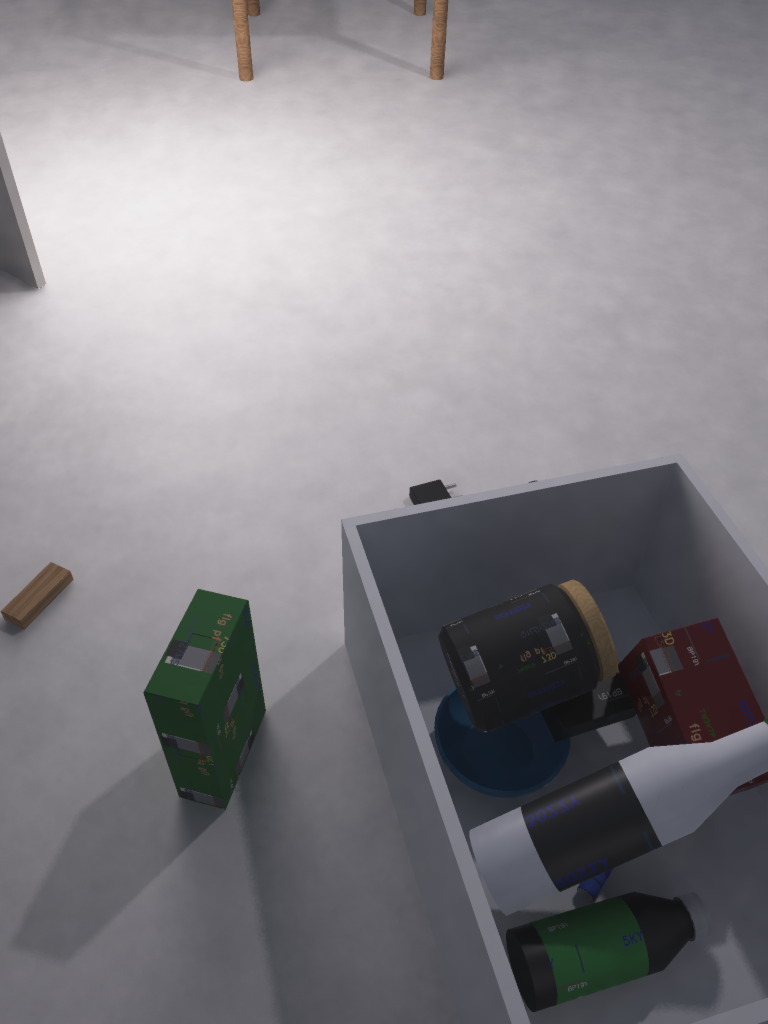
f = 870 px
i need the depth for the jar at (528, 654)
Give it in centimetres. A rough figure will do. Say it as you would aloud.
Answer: Sixty-four centimetres.
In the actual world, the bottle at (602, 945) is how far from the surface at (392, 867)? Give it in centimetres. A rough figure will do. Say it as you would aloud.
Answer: Seventeen centimetres.
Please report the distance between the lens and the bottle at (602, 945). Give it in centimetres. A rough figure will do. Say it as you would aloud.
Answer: Fifty-eight centimetres.
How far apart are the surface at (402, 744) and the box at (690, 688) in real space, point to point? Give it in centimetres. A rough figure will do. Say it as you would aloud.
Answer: Twenty-one centimetres.
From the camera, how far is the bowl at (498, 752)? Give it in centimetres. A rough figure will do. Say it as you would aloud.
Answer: Seventy-three centimetres.
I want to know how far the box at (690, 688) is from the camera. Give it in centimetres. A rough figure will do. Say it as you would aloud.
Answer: Sixty-three centimetres.
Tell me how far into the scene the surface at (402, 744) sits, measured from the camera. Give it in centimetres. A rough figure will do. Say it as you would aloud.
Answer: Sixty-one centimetres.
